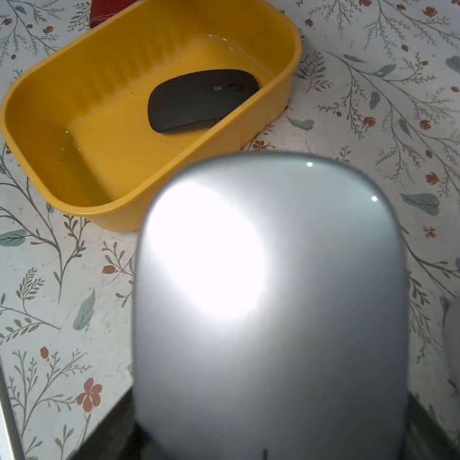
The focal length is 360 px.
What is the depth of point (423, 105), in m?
0.356
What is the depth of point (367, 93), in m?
0.365
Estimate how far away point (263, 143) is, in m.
0.344
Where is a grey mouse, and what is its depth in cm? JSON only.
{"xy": [272, 321], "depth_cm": 6.7}
